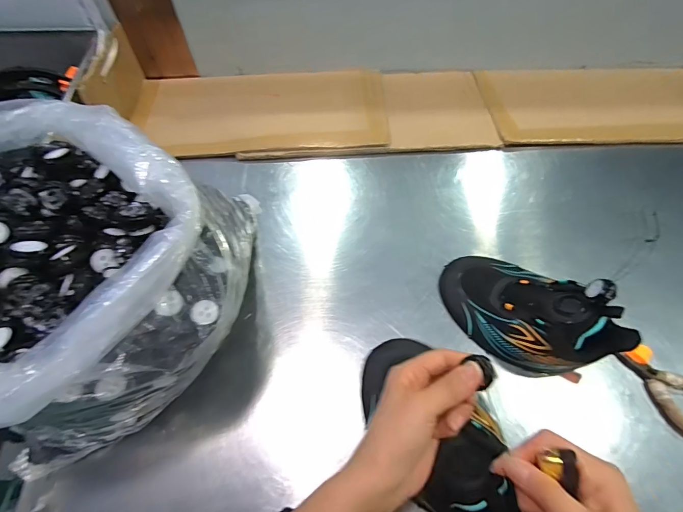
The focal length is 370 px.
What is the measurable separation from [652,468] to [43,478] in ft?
2.20

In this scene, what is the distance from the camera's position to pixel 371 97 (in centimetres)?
66.9

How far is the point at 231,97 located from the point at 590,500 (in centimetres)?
70.9

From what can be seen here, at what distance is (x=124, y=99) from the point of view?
2.102 feet

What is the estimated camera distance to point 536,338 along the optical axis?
0.39 m

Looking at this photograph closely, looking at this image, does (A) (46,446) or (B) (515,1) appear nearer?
(A) (46,446)

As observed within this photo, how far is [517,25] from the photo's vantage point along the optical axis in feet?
3.02

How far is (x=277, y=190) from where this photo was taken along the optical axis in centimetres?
56.0

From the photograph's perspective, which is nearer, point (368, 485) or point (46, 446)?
point (368, 485)

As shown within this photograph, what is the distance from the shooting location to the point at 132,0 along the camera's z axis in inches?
24.06

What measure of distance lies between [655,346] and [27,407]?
60.9 centimetres

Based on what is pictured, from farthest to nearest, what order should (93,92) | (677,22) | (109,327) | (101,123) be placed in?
(677,22) > (93,92) > (101,123) > (109,327)

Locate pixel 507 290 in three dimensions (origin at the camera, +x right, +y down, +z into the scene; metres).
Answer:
(0.195, 0.041, 0.431)

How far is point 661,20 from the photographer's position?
30.29 inches

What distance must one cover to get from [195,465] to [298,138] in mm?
482

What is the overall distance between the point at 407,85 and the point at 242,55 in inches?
12.69

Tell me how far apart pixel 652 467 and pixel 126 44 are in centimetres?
99.7

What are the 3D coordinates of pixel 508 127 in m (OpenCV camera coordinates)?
(0.277, -0.213, 0.610)

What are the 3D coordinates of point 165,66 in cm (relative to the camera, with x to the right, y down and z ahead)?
(-33.4, -36.1, 70.0)

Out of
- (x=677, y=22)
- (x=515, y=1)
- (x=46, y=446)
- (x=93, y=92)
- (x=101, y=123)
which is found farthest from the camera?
(x=515, y=1)

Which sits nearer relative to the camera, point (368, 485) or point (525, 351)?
point (368, 485)

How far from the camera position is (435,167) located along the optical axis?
588 millimetres

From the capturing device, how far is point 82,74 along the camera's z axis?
550 mm
